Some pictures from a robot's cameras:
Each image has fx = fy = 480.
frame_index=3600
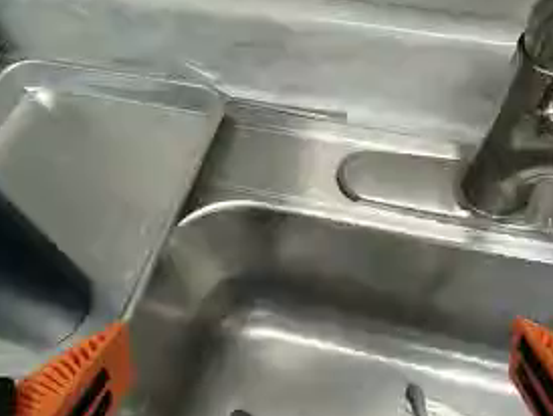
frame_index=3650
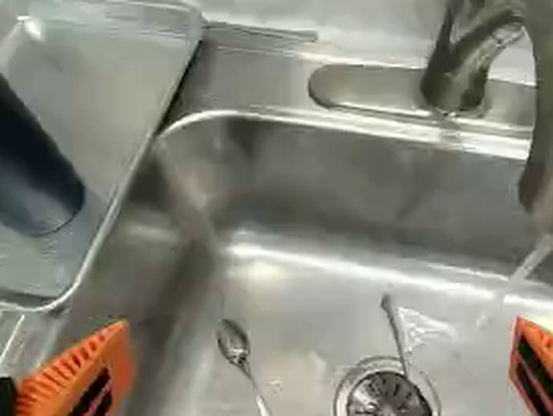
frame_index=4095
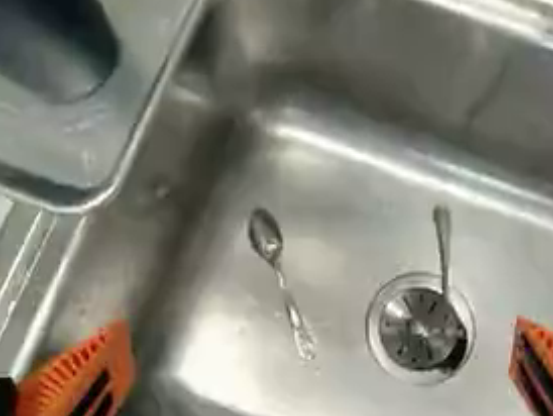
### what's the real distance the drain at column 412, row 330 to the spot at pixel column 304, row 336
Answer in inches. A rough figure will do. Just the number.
4

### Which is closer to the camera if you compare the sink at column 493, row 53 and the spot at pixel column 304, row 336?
sink at column 493, row 53

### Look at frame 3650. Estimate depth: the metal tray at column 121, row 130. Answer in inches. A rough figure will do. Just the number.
18

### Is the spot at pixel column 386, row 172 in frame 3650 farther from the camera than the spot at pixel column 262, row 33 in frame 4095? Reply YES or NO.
YES

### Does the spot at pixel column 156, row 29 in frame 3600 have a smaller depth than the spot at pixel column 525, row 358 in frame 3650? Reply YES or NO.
NO

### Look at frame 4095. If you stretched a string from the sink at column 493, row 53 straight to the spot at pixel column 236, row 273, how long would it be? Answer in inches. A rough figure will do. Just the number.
12

